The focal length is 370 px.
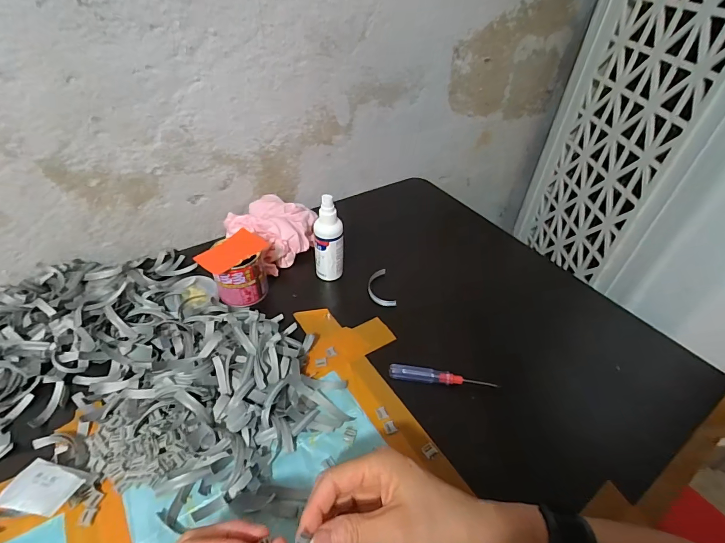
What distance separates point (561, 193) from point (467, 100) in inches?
11.43

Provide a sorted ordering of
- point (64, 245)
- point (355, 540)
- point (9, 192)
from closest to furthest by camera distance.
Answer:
point (355, 540) < point (9, 192) < point (64, 245)

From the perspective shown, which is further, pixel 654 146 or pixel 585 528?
pixel 654 146

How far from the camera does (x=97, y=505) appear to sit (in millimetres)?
321

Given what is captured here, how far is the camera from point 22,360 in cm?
40.4

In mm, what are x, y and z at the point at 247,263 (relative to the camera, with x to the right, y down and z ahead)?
(-142, -10, 461)

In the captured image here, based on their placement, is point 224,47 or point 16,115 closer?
point 16,115

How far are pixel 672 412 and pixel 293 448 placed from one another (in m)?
0.54

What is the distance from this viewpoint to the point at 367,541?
0.25 metres

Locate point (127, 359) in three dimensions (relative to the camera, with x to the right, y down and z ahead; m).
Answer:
(-0.270, 0.101, 0.428)

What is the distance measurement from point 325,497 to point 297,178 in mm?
491

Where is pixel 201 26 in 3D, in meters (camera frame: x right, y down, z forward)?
(-0.188, -0.288, 0.437)

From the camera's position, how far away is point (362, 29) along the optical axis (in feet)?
1.79

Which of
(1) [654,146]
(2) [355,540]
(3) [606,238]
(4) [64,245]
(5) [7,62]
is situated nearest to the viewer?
(2) [355,540]

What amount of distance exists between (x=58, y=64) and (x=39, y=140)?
0.09 m

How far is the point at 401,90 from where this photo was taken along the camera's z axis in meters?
0.65

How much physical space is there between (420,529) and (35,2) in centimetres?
56.4

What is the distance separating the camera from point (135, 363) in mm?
422

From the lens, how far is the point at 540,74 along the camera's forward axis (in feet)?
2.88

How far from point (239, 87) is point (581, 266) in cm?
69.5

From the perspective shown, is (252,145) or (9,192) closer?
(9,192)

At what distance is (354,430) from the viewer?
14.94 inches

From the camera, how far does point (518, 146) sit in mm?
1000
